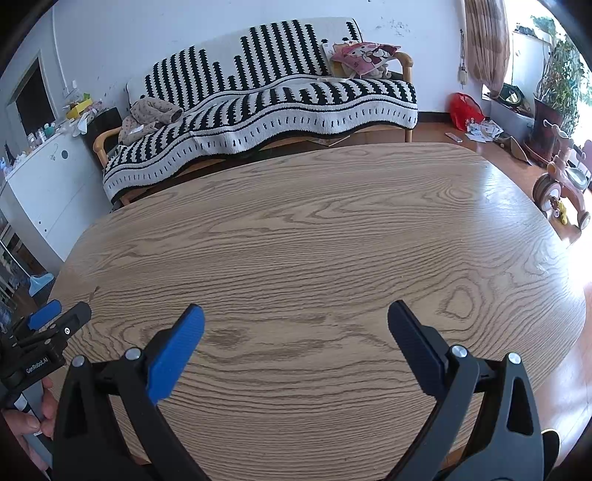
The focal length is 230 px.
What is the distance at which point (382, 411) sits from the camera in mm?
147

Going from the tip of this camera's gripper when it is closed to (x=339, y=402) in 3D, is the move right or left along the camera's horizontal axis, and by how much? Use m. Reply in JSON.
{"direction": "right", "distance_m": 0.036}

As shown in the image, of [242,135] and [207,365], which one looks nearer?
[207,365]

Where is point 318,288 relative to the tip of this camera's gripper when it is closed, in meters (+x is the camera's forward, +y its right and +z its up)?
(0.115, 0.021, -0.014)

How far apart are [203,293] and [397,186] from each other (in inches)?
13.08

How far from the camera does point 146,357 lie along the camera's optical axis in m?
0.06

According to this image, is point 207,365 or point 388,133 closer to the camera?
point 207,365

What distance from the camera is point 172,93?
1031 mm

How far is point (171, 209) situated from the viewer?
0.41 metres

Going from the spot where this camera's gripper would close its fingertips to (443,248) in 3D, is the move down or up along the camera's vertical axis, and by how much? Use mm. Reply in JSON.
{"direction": "up", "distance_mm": 29}

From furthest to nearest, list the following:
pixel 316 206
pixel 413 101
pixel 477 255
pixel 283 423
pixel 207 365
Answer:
pixel 413 101
pixel 316 206
pixel 477 255
pixel 207 365
pixel 283 423

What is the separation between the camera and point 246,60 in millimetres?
1003

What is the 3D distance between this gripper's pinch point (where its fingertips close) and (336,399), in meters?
0.11

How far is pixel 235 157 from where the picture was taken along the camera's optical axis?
88.3 cm

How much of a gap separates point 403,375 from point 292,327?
12.0 cm

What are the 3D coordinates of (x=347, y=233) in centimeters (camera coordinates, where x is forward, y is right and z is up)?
(29.1, 6.5, 1.2)

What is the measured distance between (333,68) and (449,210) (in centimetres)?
121.6

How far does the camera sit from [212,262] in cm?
29.6

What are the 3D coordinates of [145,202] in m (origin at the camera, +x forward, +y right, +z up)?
(0.463, -0.374, 0.098)

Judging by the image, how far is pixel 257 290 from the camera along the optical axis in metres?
0.26

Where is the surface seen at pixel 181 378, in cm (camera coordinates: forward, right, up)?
(19.0, -12.5, -14.7)

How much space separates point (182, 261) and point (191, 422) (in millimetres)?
226

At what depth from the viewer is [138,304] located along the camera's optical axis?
264 millimetres

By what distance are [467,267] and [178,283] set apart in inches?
14.92

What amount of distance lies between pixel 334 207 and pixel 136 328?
33.6 cm

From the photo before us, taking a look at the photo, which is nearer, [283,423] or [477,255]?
[283,423]

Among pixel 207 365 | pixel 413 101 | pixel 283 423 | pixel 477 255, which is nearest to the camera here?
pixel 283 423
